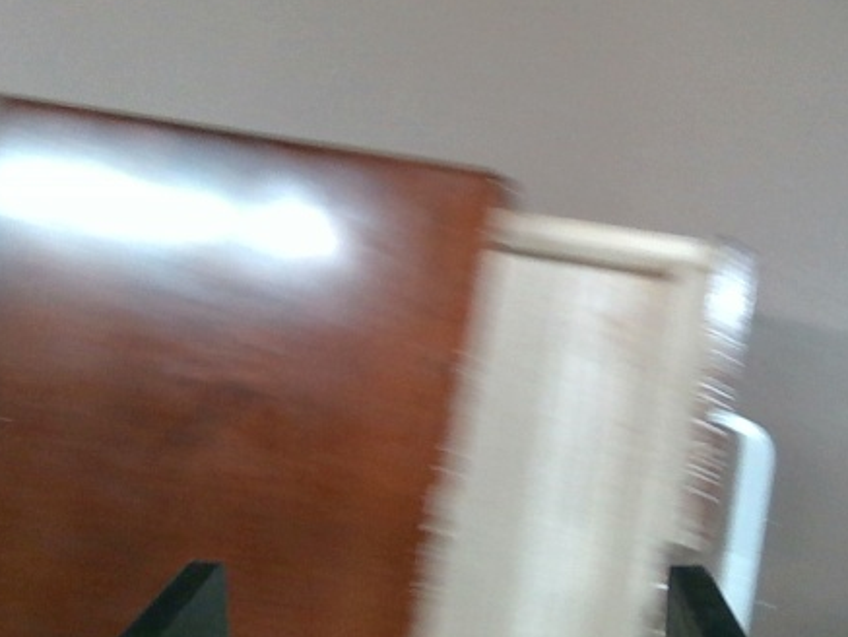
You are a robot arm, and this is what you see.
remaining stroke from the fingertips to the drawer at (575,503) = 0.237 m.
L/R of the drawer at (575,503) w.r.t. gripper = Right.
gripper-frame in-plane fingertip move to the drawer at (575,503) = Right by 0.054 m and down by 0.058 m.
